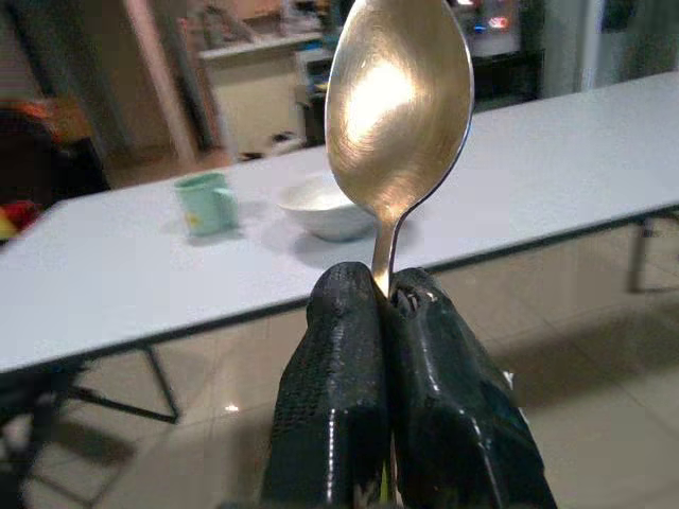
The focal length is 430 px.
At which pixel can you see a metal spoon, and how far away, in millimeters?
(398, 101), 118 millimeters

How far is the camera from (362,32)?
11.9 centimetres

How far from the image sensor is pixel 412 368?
0.065 meters

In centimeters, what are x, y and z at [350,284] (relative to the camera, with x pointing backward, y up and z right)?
(-8.2, -0.6, 0.1)

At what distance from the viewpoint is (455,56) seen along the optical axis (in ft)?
0.359

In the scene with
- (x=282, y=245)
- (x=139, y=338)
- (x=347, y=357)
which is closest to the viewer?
(x=347, y=357)

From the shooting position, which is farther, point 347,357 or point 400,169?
point 400,169

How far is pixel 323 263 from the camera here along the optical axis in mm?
485

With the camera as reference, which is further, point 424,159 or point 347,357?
point 424,159

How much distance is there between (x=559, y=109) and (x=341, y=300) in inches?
40.01

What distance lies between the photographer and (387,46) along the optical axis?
11.7cm

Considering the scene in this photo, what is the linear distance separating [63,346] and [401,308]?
455mm

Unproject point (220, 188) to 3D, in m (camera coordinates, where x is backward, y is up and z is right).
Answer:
(-0.600, 0.091, -0.171)

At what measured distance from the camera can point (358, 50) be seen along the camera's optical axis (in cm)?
12.1

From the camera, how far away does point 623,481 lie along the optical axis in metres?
0.857

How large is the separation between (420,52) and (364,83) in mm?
17

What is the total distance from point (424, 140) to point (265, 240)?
18.30 inches

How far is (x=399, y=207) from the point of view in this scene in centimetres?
11.6
